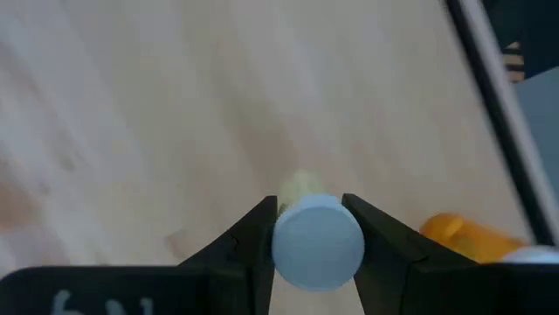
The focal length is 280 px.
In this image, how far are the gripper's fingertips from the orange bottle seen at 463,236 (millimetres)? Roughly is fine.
roughly 118mm
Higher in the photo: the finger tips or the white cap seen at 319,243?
the finger tips
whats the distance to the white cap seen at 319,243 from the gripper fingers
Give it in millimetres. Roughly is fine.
roughly 31mm
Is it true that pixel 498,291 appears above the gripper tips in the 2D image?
no
